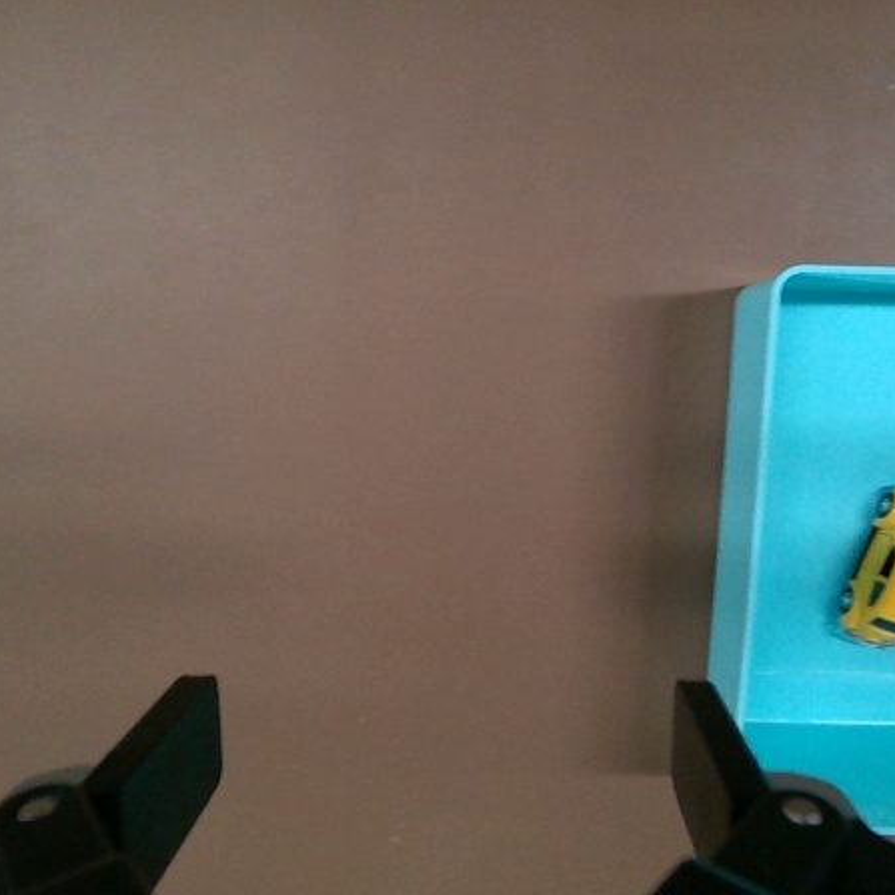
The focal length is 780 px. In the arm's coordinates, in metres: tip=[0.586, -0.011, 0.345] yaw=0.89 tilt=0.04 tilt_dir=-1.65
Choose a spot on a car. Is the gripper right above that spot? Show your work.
Car: at (893, 589)
Going straight down, the gripper lands at: (500, 432)
Offset right in the image ≈ 0.255 m
Offset up in the image ≈ -0.100 m
Image right, in the arm's axes = (cos(yaw), sin(yaw)) = (cos(0.89), sin(0.89)) = (0.629, 0.777)
Image up, in the arm's axes = (-sin(yaw), cos(yaw)) = (-0.777, 0.629)
Move = offset right * image right + offset up * image up = 0.255 * (0.629, 0.777) + (-0.100) * (-0.777, 0.629) = (0.238, 0.135) m
Target = tip + move = (0.586, -0.011) + (0.238, 0.135) = (0.824, 0.124) m
Length of the move = sqrt(0.238^2 + 0.135^2) = 0.274 m
Lined up (within 0.02 m)? 0.274 >= 0.02, so no
